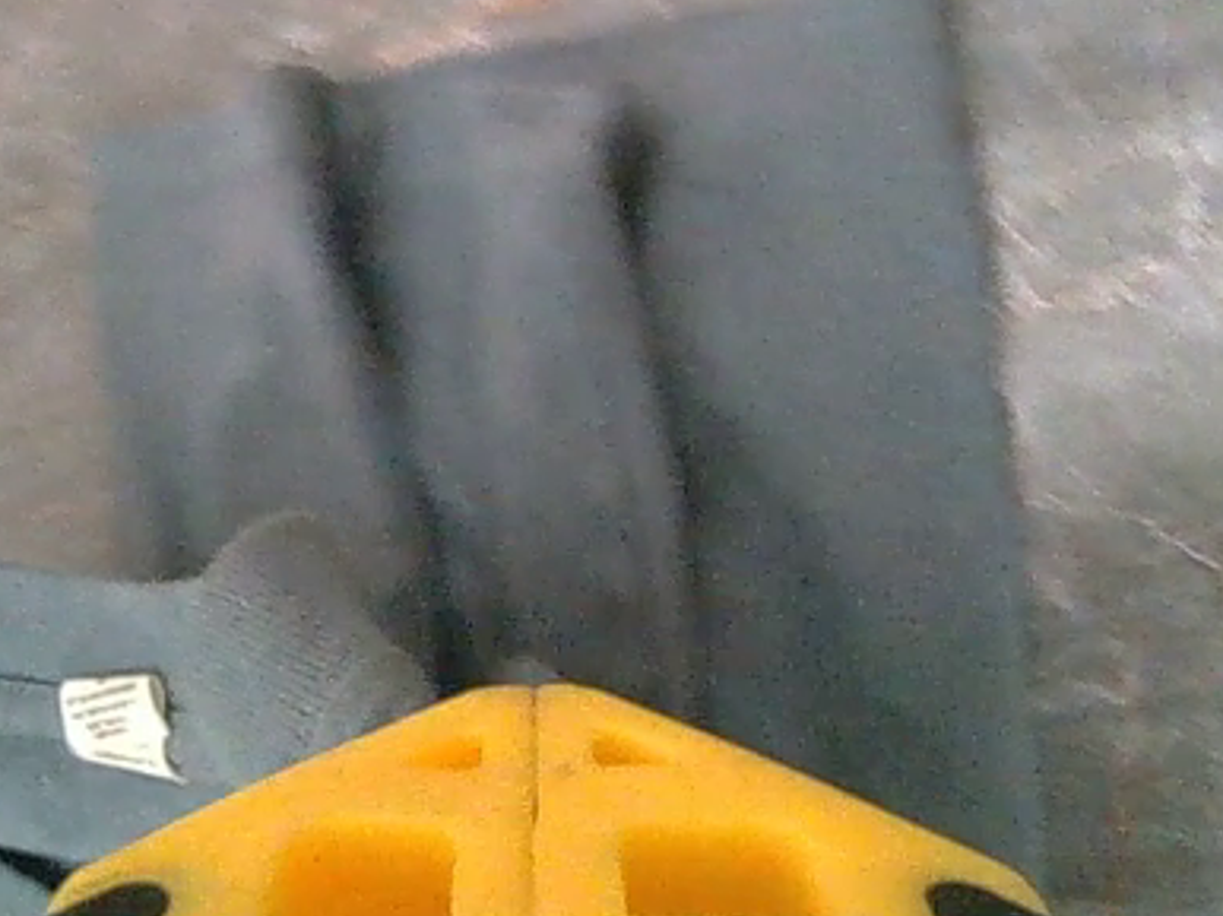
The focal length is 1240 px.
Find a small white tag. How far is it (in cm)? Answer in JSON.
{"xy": [118, 717], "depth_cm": 20.3}
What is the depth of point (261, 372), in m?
0.292
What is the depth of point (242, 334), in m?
0.303
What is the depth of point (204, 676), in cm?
19.0
